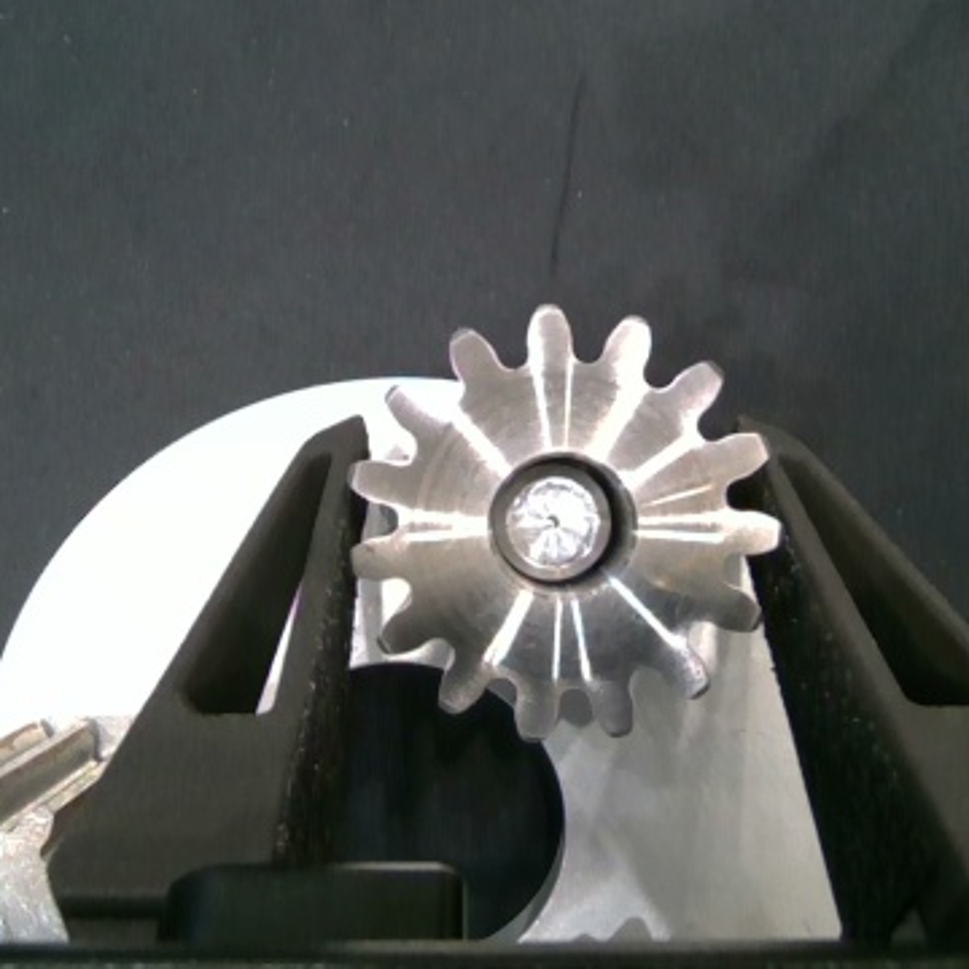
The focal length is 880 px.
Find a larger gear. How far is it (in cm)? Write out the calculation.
Location: (571, 539)
Opposite edges: (397, 522), (776, 522)
Apparent span = 776 - 397 = 379 px
Physical span ~ 4.2 cm
Depth = focal length * physical span / apparent span = 880 * 4.2 / 379 = 9.8 cm
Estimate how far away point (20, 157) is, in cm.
14.0
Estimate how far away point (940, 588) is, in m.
0.133
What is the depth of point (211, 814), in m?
0.068
